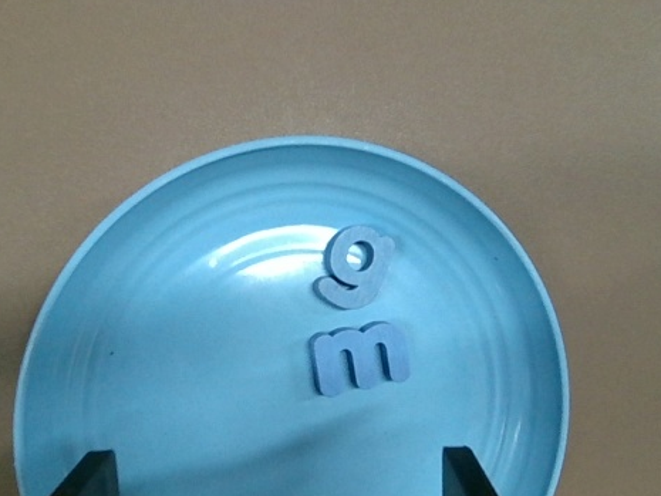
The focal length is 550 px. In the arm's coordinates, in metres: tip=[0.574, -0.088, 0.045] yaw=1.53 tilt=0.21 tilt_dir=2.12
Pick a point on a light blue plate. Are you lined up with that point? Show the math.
Light blue plate: at (265, 483)
Going straight down, the gripper lands at: (266, 413)
Offset right in the image: about -0.001 m
Offset up in the image: about -0.026 m
Image right, in the arm's axes = (cos(yaw), sin(yaw)) = (cos(1.53), sin(1.53)) = (0.041, 0.999)
Image up, in the arm's axes = (-sin(yaw), cos(yaw)) = (-0.999, 0.041)
Move = offset right * image right + offset up * image up = -0.001 * (0.041, 0.999) + (-0.026) * (-0.999, 0.041) = (0.026, -0.002) m
Target = tip + move = (0.574, -0.088) + (0.026, -0.002) = (0.600, -0.090) m
Length of the move = sqrt(0.026^2 + (-0.002)^2) = 0.026 m
Lined up (within 0.02 m)? 0.026 >= 0.02, so no
